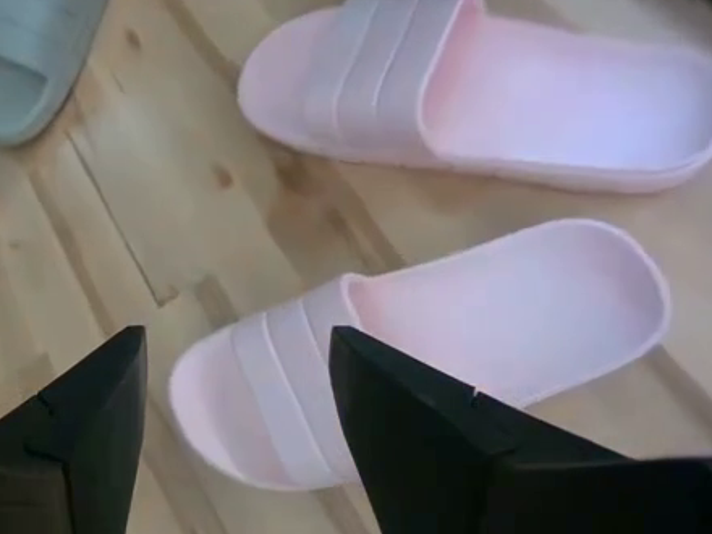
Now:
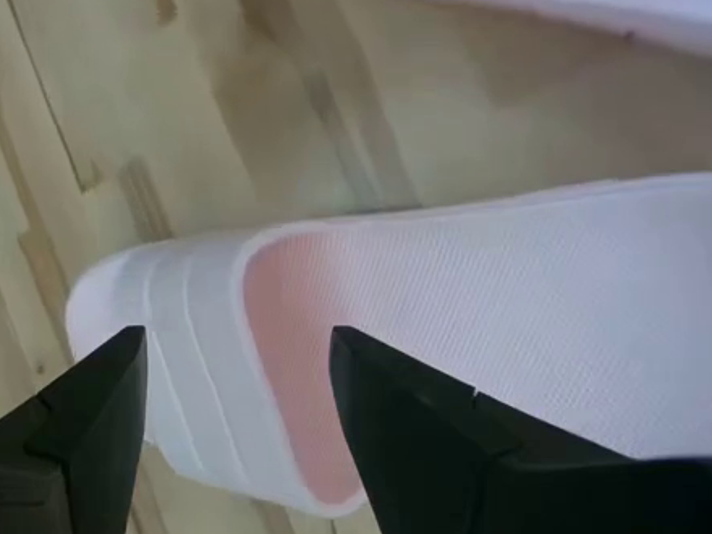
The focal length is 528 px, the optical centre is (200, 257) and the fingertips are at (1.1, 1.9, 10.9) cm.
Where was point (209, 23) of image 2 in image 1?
[258, 186]
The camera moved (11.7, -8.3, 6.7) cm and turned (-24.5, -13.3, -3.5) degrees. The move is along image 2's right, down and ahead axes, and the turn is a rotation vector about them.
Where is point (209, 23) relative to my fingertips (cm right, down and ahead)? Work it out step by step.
Match in image 1: (258, 186)
Lens distortion: small
Corrected for the turn = (258, 186) rotated by (24.5, 13.3, 3.5) degrees = (426, -80)
Disparity in x = 426 − 209 = 217 px
Pixels from centre = 426 − 200 = 226 px
Depth = (focal length × move right − pixels from centre × move ahead) / disparity = (528 × 11.7 − 226 × 6.7) / 217 = (6177.6 − 1514.2) / 217 = 4663.4 / 217 = 21.5 cm
Right of the camera = (x − centre x) × depth / focal length = (209 − 200) × 21.5 / 528 = 0.4 cm
Down from the camera = (y − centre y) × depth / focal length = (23 − 257) × 21.5 / 528 = -9.5 cm
Offset = (right, down, depth) − fingertips = (0.4, -9.5, 21.5) − (1.1, 1.9, 10.9) = (-0.7, -11.4, 10.6) cm
Between the fingers? no
